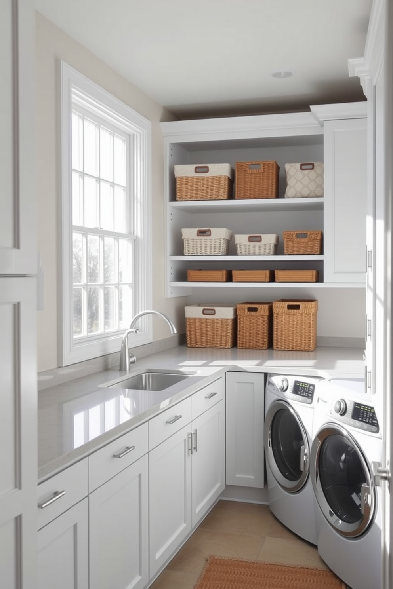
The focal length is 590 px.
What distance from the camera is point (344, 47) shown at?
303cm

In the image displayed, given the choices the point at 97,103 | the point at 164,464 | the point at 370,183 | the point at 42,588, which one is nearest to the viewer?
the point at 42,588

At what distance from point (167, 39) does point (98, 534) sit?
2.28 meters

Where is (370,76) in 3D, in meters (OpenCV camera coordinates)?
(0.63, -0.78, 2.12)

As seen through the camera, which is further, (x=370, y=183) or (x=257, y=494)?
(x=257, y=494)

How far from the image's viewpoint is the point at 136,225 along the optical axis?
3.77 meters

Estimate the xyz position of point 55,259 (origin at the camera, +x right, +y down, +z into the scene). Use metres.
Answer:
(-0.67, -0.17, 2.80)

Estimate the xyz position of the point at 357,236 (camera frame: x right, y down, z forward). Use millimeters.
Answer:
(1010, -365, 3705)

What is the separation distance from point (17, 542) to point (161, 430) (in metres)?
1.24

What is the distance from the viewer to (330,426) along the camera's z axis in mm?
2789

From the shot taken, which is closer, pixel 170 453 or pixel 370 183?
pixel 370 183

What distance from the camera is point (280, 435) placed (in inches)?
133

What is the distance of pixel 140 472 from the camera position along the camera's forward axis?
93.8 inches

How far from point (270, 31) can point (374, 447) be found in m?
1.98

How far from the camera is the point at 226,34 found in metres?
2.86

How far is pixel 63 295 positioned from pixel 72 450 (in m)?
1.14

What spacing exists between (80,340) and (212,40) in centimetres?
167

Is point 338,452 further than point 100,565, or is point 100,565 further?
point 338,452

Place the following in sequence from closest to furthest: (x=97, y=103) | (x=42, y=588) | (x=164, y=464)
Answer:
1. (x=42, y=588)
2. (x=164, y=464)
3. (x=97, y=103)

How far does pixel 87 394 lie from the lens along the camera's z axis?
2.66 m

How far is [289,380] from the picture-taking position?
328cm

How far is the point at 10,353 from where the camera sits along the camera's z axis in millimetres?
1363

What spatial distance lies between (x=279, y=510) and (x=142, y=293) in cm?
155
